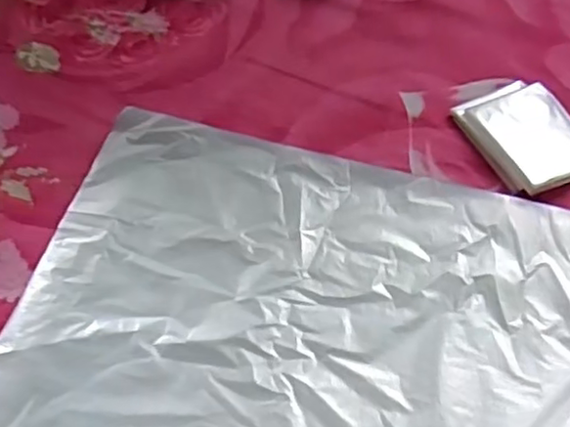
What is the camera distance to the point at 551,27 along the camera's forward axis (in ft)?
1.709

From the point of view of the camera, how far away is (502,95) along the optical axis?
47.9cm

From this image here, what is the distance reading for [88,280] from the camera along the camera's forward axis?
1.359 ft

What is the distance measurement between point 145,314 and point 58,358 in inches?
2.20

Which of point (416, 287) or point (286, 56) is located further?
point (286, 56)

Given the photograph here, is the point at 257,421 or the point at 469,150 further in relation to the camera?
the point at 469,150

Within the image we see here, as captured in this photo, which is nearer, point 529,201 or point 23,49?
point 529,201

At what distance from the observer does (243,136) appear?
466 mm

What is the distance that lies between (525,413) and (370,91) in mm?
259

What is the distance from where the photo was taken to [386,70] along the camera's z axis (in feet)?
1.660

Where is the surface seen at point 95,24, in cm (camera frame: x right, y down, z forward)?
(-15.6, -15.5, 54.2)

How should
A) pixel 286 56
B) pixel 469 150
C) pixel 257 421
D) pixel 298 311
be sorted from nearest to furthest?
1. pixel 257 421
2. pixel 298 311
3. pixel 469 150
4. pixel 286 56

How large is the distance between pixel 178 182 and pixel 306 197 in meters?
0.090

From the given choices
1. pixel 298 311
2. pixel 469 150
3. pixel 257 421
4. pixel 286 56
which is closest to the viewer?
pixel 257 421

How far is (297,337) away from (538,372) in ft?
0.471

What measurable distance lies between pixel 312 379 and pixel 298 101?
0.217 metres

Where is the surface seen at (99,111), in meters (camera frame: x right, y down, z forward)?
(-0.140, -0.076, 0.495)

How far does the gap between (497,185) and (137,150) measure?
25.4 cm

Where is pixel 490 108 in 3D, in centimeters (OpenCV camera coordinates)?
(15.1, -7.7, 47.0)

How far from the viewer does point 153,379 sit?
1.250 feet

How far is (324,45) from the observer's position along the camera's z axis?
52.2 centimetres

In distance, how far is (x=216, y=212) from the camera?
17.23 inches

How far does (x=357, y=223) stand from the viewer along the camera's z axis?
0.430 metres
